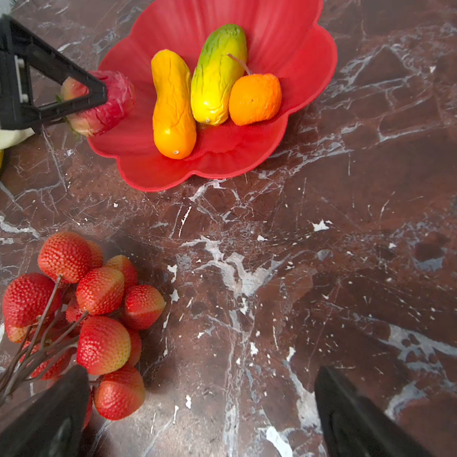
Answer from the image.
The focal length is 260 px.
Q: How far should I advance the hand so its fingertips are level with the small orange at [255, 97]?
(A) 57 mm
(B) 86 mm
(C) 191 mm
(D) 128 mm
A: (C) 191 mm
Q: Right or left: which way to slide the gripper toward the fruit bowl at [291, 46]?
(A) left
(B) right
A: (B) right
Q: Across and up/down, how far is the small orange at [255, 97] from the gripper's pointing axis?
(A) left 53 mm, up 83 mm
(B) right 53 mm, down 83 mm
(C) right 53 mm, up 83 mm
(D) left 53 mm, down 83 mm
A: (C) right 53 mm, up 83 mm
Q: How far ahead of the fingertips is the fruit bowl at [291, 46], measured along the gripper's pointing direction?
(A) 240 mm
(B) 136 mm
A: (A) 240 mm
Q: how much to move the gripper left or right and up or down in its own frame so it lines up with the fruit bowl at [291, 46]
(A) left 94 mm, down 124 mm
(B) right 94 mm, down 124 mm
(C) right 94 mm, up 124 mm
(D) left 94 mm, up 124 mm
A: (C) right 94 mm, up 124 mm
